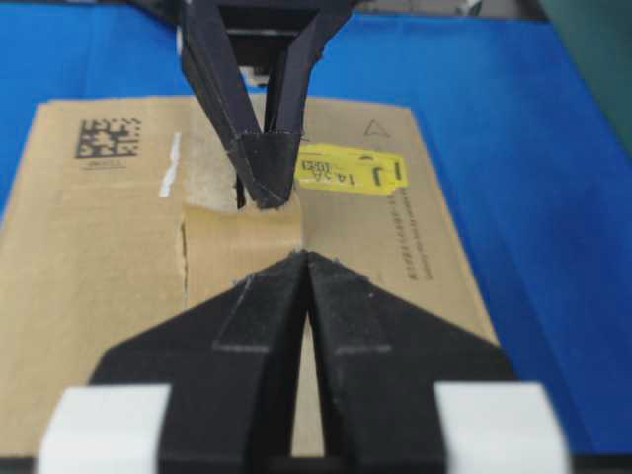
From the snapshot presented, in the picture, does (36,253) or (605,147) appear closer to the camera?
(36,253)

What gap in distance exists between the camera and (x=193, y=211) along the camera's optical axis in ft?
0.946

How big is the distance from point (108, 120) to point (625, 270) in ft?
1.176

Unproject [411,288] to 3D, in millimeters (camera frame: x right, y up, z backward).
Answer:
(42, -19, -274)

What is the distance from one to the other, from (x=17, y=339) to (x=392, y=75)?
446 millimetres

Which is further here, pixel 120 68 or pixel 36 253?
pixel 120 68

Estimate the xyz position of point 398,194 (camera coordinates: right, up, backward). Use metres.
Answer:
(0.043, 0.025, -0.317)

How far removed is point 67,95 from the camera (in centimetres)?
52.5

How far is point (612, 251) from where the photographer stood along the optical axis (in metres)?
0.464

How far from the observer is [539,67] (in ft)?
2.073

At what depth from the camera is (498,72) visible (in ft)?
2.026

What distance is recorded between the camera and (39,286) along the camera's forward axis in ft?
0.839

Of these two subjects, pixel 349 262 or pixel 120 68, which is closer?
pixel 349 262

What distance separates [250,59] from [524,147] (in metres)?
0.324

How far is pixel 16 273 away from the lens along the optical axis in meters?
0.259

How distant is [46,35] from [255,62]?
377mm

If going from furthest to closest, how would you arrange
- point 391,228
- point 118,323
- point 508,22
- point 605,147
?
1. point 508,22
2. point 605,147
3. point 391,228
4. point 118,323

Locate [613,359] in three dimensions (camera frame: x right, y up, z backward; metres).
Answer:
(0.187, -0.071, -0.398)

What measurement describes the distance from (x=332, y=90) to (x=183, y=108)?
0.251 m

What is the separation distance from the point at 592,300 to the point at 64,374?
341 mm

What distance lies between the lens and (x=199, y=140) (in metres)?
0.324

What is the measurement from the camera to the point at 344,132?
345 mm

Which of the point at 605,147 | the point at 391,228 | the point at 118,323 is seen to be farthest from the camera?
the point at 605,147
